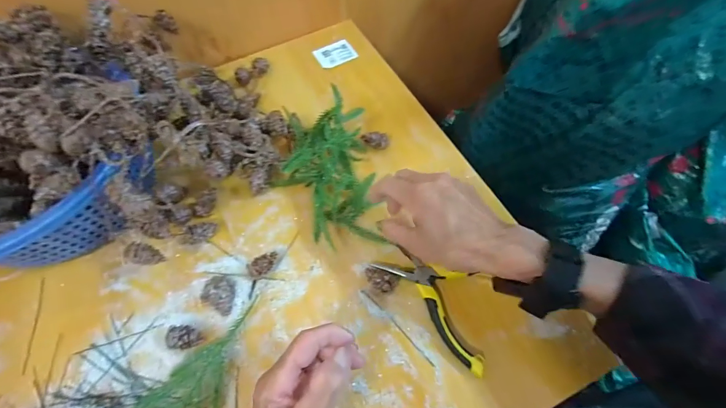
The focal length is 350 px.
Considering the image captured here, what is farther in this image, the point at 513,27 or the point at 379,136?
the point at 513,27

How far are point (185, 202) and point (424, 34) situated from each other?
1.772 feet

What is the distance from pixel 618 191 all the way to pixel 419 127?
0.362 metres

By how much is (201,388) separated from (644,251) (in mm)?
675

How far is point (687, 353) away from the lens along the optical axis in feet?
0.720

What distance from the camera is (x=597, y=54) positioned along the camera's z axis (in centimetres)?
38.4

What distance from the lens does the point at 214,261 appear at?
393 mm

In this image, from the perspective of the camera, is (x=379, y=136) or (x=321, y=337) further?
(x=379, y=136)

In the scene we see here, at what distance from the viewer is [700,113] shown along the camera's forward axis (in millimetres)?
389

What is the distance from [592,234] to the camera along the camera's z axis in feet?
2.045

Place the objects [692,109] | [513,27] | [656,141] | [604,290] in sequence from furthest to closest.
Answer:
1. [513,27]
2. [656,141]
3. [692,109]
4. [604,290]

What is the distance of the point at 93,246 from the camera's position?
1.287 feet

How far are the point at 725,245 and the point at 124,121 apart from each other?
99.7 centimetres

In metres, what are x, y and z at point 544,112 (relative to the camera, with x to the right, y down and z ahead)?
(0.266, -0.134, 0.508)

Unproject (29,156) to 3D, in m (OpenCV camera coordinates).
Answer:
(-0.280, -0.040, 0.292)

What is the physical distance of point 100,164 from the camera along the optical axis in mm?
325

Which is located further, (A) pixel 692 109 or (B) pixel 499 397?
(A) pixel 692 109

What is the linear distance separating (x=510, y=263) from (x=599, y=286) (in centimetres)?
6.1

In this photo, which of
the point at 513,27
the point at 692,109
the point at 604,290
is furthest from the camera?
the point at 513,27

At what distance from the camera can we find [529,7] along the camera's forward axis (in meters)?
0.694

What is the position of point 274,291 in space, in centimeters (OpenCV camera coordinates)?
(-9.5, 9.4, 37.2)

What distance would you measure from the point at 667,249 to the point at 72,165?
0.849 meters

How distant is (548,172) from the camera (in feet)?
1.805
